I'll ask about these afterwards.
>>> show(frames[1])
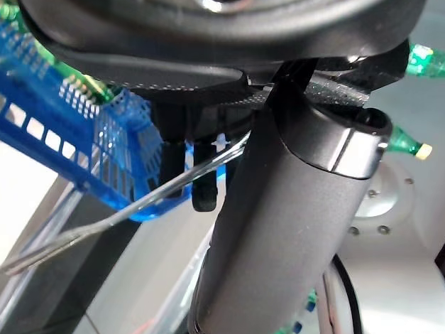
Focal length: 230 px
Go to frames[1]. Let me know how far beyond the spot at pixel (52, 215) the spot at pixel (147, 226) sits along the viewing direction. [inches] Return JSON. {"value_in": 7.6}
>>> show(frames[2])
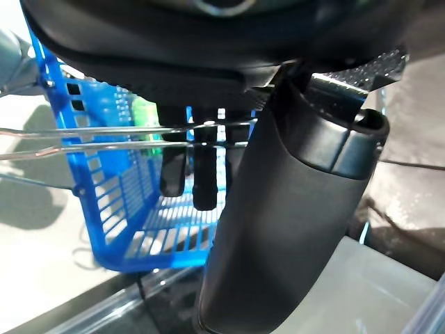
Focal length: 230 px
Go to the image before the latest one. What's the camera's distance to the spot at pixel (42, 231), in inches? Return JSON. {"value_in": 28.8}
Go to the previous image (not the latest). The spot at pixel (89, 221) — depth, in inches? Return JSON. {"value_in": 30.1}
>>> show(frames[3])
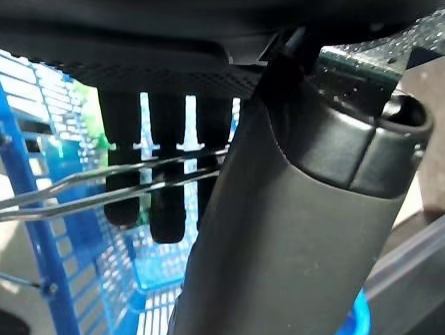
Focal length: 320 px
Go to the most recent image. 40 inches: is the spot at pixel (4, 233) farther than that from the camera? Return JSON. {"value": false}
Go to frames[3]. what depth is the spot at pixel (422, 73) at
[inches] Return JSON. {"value_in": 37.3}
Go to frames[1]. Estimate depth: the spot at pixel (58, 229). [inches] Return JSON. {"value_in": 27.7}
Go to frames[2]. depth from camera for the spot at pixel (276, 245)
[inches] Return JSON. {"value_in": 4.2}
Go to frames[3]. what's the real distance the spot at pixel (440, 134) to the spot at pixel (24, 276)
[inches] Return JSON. {"value_in": 42.5}
